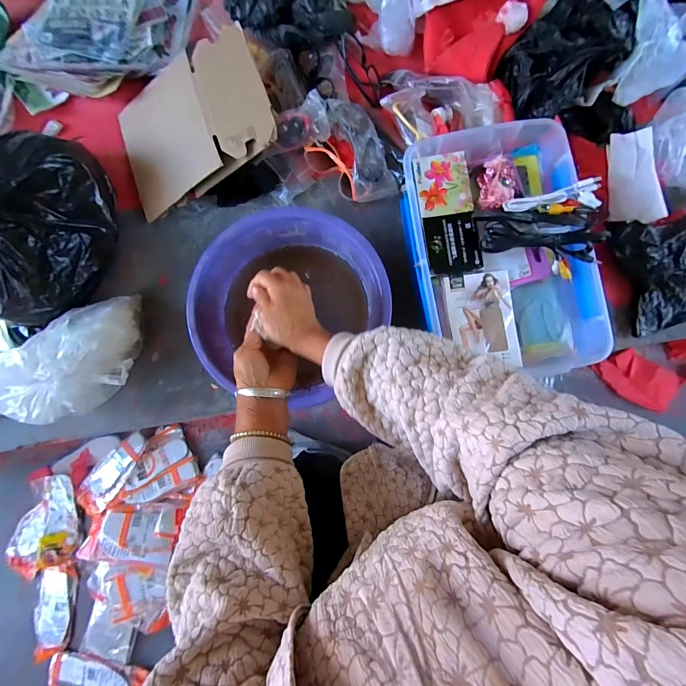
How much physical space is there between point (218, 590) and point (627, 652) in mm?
236

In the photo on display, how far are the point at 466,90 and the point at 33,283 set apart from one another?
0.769 metres

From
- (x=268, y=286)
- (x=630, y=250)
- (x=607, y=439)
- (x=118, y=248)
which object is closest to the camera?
(x=607, y=439)

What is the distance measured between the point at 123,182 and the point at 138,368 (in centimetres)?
36.5

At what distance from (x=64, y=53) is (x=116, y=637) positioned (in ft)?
3.838

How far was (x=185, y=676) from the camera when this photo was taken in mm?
213

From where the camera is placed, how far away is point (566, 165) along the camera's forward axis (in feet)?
1.616

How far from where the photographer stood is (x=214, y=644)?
8.92 inches

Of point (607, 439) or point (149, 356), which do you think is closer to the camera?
point (607, 439)

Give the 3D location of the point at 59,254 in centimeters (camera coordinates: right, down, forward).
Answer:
(-48.1, -15.1, 56.4)

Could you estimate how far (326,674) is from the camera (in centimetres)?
17.2

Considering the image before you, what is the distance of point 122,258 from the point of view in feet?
2.028

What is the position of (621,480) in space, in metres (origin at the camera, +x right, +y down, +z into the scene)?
(0.139, 0.068, 0.166)

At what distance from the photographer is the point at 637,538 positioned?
135 millimetres

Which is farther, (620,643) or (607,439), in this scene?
(607,439)

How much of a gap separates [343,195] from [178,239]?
0.317 m

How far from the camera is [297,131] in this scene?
58.3 centimetres

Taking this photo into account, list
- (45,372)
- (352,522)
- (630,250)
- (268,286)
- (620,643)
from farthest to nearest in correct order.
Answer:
(630,250), (45,372), (268,286), (352,522), (620,643)

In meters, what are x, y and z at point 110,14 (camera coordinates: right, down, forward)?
(-0.449, -0.635, 0.642)

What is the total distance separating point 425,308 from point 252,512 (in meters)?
0.343

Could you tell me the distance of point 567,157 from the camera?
1.604ft

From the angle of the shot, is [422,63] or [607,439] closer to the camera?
[607,439]

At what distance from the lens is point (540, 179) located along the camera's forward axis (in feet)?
1.724
